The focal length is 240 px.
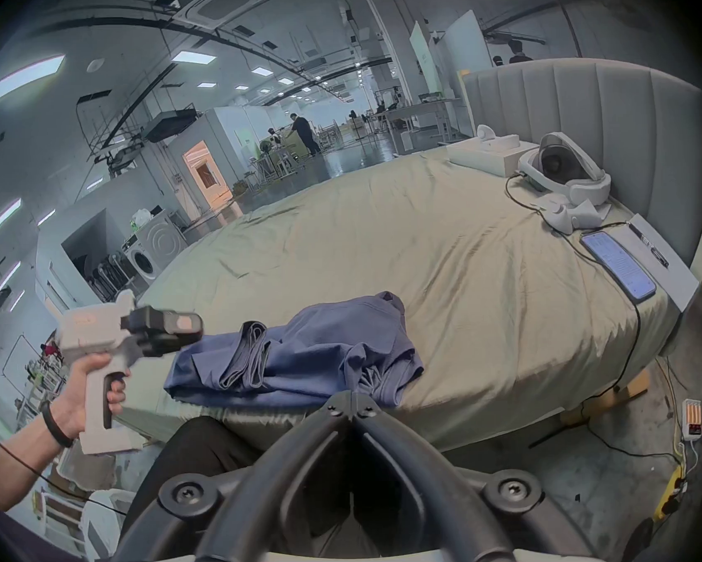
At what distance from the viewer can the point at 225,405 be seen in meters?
0.282

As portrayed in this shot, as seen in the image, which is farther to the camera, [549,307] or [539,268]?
[539,268]

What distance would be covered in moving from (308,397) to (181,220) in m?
8.490

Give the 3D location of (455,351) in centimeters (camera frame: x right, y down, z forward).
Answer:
(11.9, 7.9, 24.5)

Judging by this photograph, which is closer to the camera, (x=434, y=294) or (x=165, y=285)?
(x=434, y=294)

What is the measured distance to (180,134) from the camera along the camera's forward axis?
17.642ft

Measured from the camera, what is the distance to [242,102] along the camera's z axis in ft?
18.179

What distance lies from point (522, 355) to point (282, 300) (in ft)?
1.296

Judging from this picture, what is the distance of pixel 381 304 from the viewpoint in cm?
28.3

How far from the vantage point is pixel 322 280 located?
440mm

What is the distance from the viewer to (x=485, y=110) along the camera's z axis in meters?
0.748

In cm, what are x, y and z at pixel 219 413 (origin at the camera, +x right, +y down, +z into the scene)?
(-19.9, 19.7, 28.3)

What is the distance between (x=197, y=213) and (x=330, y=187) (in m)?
7.935

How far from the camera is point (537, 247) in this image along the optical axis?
31.5 cm

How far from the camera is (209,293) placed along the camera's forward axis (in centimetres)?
58.9

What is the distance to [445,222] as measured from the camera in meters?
0.457

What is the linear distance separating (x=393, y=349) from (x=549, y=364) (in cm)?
18.0

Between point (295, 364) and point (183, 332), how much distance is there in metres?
0.175

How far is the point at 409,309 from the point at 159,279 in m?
1.418

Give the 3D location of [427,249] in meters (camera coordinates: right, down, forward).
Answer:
(0.136, -0.057, 0.407)

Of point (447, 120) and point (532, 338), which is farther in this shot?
point (447, 120)

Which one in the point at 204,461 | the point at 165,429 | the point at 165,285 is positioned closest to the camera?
the point at 204,461

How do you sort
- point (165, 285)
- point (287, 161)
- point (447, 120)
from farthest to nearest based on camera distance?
point (287, 161), point (447, 120), point (165, 285)
